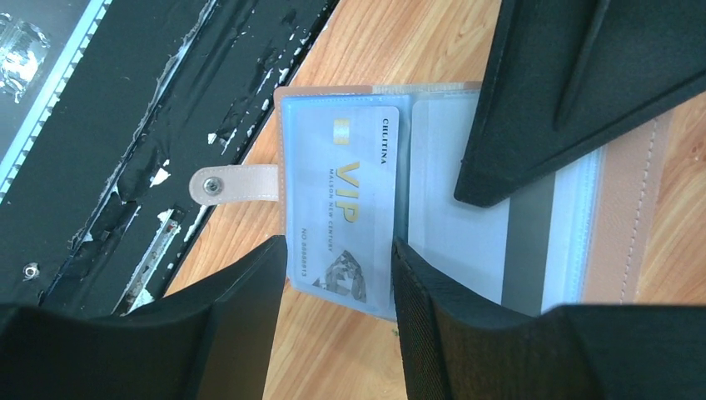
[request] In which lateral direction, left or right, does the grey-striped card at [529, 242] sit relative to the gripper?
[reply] Right.
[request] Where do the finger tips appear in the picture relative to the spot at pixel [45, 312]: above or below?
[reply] Above.
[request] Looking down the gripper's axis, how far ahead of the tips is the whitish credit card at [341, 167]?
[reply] 1.2 inches.
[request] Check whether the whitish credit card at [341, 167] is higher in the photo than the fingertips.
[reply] Yes.
